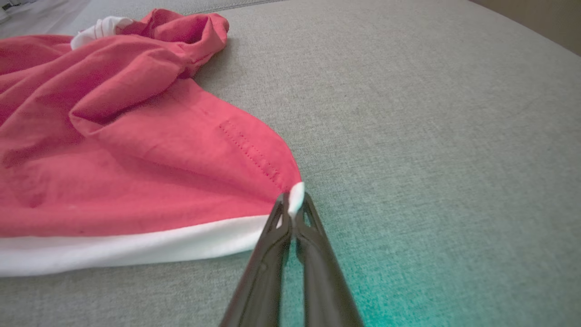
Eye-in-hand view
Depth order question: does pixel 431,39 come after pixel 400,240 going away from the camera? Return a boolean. true
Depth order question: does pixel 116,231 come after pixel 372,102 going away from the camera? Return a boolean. false
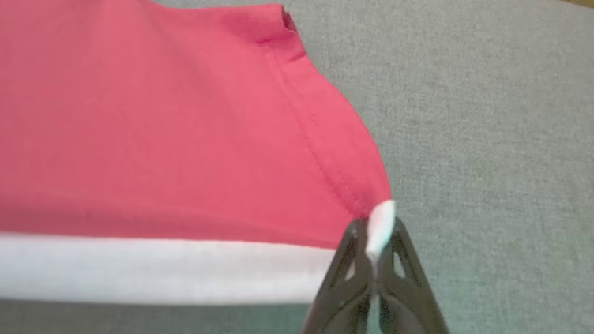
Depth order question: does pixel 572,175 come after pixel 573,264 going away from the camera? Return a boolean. true
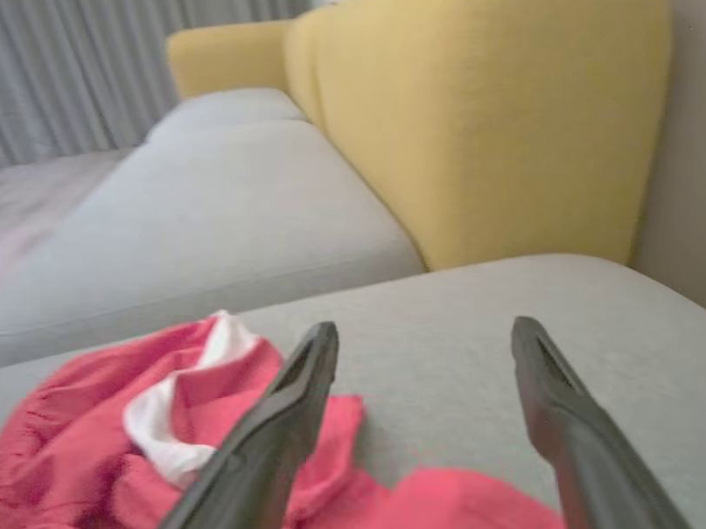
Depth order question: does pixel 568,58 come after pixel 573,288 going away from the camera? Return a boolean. true
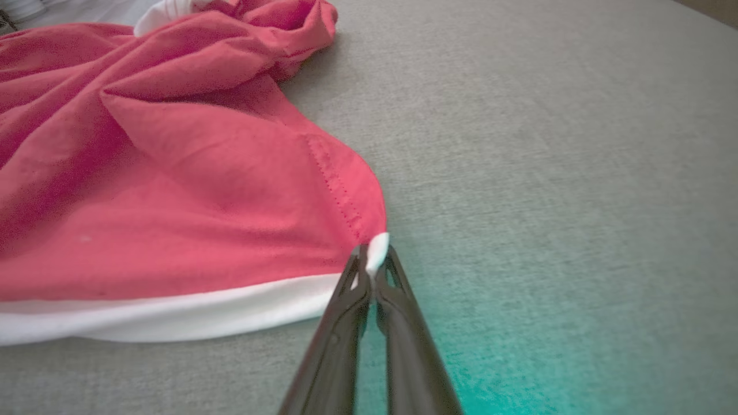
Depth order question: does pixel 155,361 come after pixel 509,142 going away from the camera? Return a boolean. false
